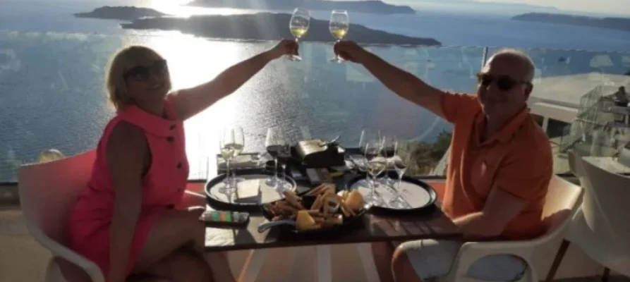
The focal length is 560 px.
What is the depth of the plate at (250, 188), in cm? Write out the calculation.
Endpoints: (204, 191), (295, 191)
Actual span ~ 32.2 cm
Span in pixels = 295 - 204 = 91 px
Depth = focal length * actual span / span in pixels = 560 * 32.2 / 91 = 198.2 cm
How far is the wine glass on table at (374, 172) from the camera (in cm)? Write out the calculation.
Endpoints: (375, 140), (377, 204)
Actual span ~ 24.3 cm
Span in pixels = sqrt((377 - 375)**2 + (204 - 140)**2) = 64 px
Depth = focal length * actual span / span in pixels = 560 * 24.3 / 64 = 212.6 cm
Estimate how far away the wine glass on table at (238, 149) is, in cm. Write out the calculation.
Endpoints: (238, 126), (239, 182)
Actual span ~ 21.4 cm
Span in pixels = sqrt((239 - 238)**2 + (182 - 126)**2) = 56 px
Depth = focal length * actual span / span in pixels = 560 * 21.4 / 56 = 214.0 cm
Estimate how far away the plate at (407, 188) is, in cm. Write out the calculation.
Endpoints: (347, 188), (433, 188)
Actual span ~ 31.8 cm
Span in pixels = 433 - 347 = 86 px
Depth = focal length * actual span / span in pixels = 560 * 31.8 / 86 = 207.1 cm
